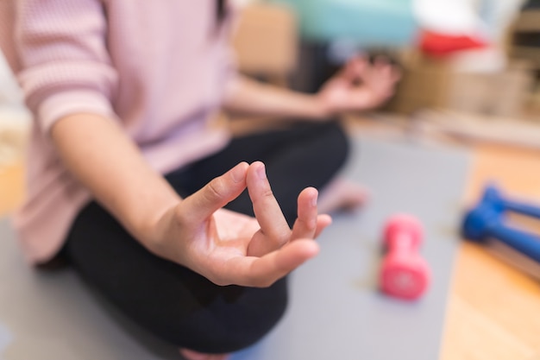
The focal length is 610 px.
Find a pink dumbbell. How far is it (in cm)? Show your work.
Position in the image: (404, 259)
Edges: (402, 214), (405, 299)
Apparent size = sqrt((405 - 402)^2 + (299 - 214)^2) = 85 px
Physical size: about 12.5 cm
Distance = focal length * physical size / apparent size = 610 * 12.5 / 85 = 89.7 cm
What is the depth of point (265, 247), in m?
0.630
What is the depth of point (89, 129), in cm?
79.1
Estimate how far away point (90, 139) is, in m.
0.782
